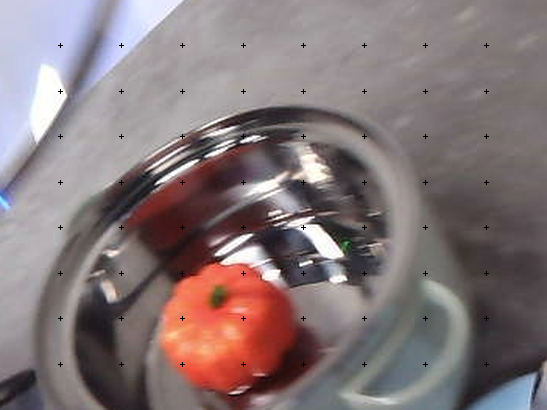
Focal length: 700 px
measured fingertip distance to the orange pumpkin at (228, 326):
26.4 cm
